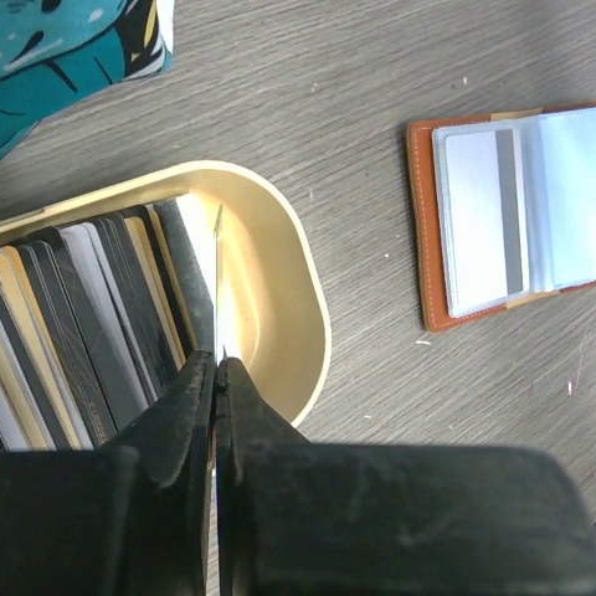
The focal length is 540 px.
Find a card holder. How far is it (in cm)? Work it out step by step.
Pixel: (525, 242)
Edges: (551, 108), (571, 289)
Size in pixels = √((571 − 551)² + (289 − 108)²) = 182 px
Actual size ≈ 9.9 cm
Distance = focal length × actual size ÷ size in pixels = 540 × 9.9 ÷ 182 = 29.4 cm
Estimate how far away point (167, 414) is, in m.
0.098
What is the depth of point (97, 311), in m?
0.178
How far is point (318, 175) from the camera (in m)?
0.243
